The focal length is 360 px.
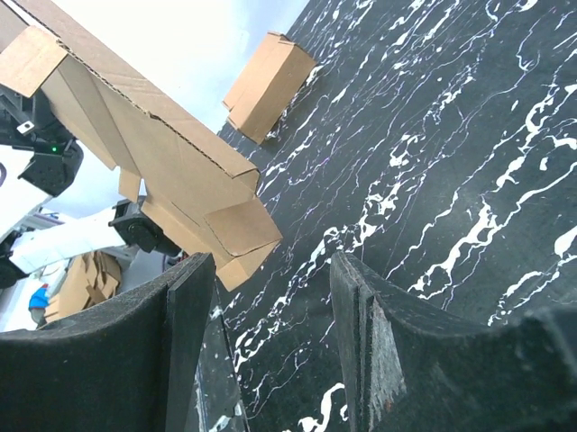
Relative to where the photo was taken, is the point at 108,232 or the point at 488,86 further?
the point at 108,232

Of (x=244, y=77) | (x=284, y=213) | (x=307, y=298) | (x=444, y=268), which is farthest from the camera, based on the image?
(x=244, y=77)

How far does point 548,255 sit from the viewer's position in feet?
0.79

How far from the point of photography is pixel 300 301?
404mm

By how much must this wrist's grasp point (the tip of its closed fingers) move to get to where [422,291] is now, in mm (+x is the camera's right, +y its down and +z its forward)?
(120, 44, 148)

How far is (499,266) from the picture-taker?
0.26 meters

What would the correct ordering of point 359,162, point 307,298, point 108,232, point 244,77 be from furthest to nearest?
point 244,77, point 108,232, point 359,162, point 307,298

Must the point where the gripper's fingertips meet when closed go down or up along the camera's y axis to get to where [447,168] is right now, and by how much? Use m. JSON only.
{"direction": "up", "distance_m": 0.064}

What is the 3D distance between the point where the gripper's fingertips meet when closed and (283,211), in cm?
36.1

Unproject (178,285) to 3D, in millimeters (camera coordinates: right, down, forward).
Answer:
(-34, 20, 108)

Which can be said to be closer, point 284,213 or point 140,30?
point 284,213

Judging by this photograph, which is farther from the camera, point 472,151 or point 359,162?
point 359,162

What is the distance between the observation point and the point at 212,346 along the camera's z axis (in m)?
0.50

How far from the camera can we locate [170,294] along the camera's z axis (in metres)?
0.10

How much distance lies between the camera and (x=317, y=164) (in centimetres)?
49.3

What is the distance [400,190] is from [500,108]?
11.3 centimetres

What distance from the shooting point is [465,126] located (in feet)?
1.10

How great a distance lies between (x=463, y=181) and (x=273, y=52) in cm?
48.9

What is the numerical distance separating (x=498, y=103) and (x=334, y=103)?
253mm

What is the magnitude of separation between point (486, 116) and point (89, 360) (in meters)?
0.36

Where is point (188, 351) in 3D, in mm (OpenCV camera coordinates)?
(-34, 45, 119)

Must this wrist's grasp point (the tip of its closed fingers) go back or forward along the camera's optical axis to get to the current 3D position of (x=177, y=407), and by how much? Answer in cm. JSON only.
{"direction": "back", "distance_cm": 4.3}

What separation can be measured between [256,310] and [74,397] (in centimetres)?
41.0

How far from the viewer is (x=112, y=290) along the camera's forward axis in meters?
0.95

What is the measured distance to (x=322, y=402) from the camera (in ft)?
1.07

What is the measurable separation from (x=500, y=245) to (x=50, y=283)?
1656 millimetres

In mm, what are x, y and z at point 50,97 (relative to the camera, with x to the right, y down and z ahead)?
(-245, -125, 359)
